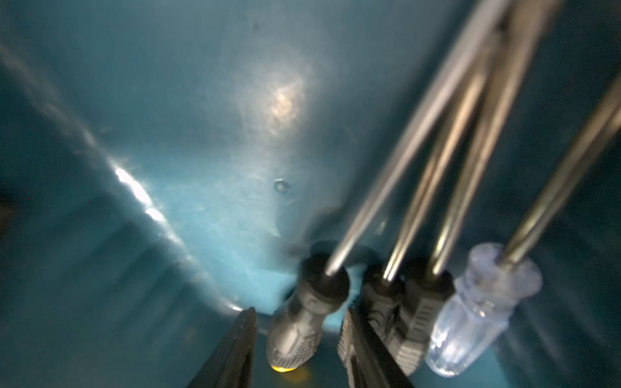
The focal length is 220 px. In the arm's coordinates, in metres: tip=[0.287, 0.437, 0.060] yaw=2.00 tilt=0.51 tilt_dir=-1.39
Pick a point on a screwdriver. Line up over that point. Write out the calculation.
Screwdriver: at (302, 322)
Spot straight below the gripper: (303, 320)
Offset right in the picture ~ -0.001 m
Offset up in the picture ~ -0.002 m
Picture right, in the arm's axes = (cos(yaw), sin(yaw)) = (cos(2.00), sin(2.00)) = (-0.416, 0.909)
Picture up, in the arm's axes = (-sin(yaw), cos(yaw)) = (-0.909, -0.416)
Move = offset right * picture right + offset up * picture up = -0.001 * (-0.416, 0.909) + (-0.002) * (-0.909, -0.416) = (0.002, 0.000) m
New position = tip + move = (0.287, 0.437) + (0.002, 0.000) = (0.289, 0.437) m
Distance to move = sqrt(0.002**2 + 0.000**2) = 0.002 m
Already lined up (within 0.02 m)? 0.002 < 0.02, so yes
